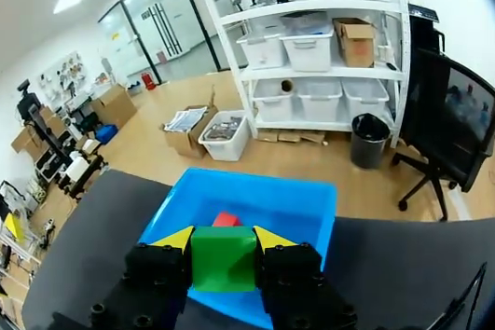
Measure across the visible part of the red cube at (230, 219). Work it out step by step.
Actual size ≈ 3.3 cm
Opposite edges: (215, 219), (239, 219)
Apparent size = 239 − 215 = 24 px
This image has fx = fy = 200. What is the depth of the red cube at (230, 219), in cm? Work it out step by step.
Distance from the camera = focal length × actual size / apparent size = 200 × 3.3 / 24 = 27.5 cm
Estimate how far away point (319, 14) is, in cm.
89.7
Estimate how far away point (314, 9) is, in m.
0.89
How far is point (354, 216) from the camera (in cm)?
88.1
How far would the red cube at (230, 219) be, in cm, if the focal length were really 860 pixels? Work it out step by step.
Distance from the camera = focal length × actual size / apparent size = 860 × 3.3 / 24 = 118.2 cm
